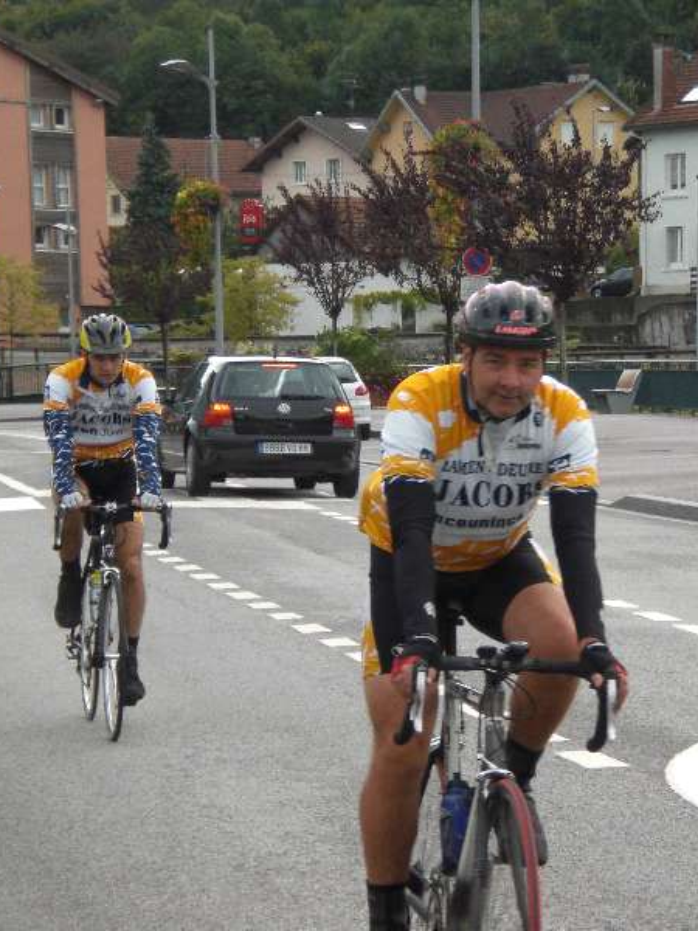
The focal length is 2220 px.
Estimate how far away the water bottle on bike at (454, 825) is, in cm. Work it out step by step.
Opposite edges: (460, 778), (444, 873)
True size ≈ 22.1 cm
Size in pixels = √((460 - 444)² + (873 - 778)²) = 96 px
Depth = focal length · true size / size in pixels = 2220 · 22.1 / 96 = 511.1 cm
